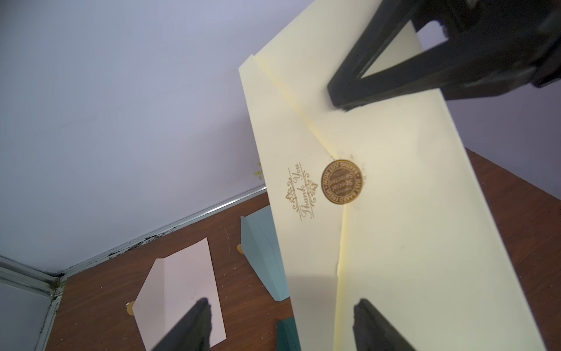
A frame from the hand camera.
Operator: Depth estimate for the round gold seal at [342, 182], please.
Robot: 12 cm
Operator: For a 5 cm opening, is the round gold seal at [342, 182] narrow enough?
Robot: yep
